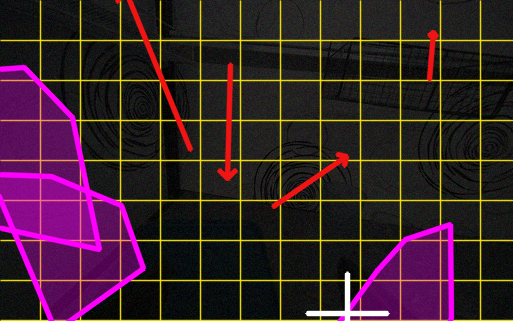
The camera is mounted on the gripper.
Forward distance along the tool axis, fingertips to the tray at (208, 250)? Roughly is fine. 20cm
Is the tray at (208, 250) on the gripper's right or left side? left
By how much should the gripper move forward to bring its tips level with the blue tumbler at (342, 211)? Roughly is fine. 21cm
